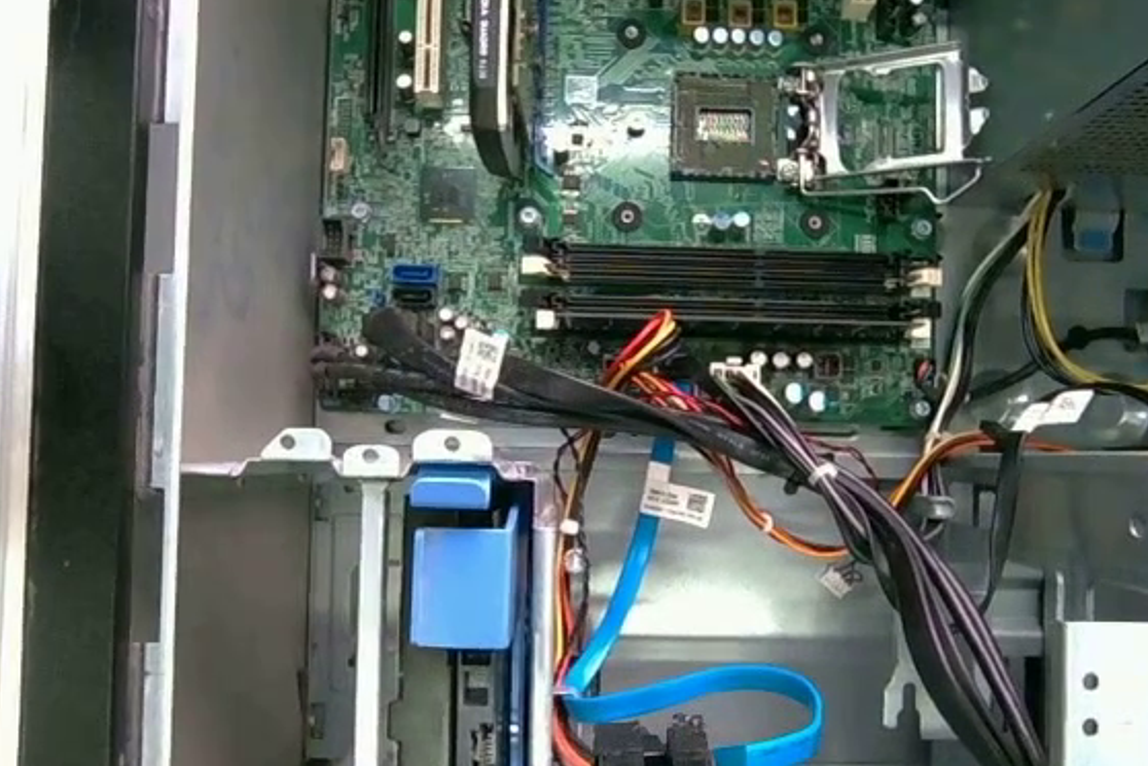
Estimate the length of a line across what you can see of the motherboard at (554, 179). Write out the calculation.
Actual size ~ 23.1 cm
Endpoints: (326, 178), (915, 182)
Apparent size = sqrt((915 - 326)**2 + (182 - 178)**2) = 589 px
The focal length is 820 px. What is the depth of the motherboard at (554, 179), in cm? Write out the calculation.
Distance from the camera = focal length * actual size / apparent size = 820 * 23.1 / 589 = 32.2 cm
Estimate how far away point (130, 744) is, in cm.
16.4
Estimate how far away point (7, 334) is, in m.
0.334
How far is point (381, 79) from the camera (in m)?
0.316
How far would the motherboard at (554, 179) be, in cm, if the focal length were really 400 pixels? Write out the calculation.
Distance from the camera = focal length * actual size / apparent size = 400 * 23.1 / 589 = 15.7 cm
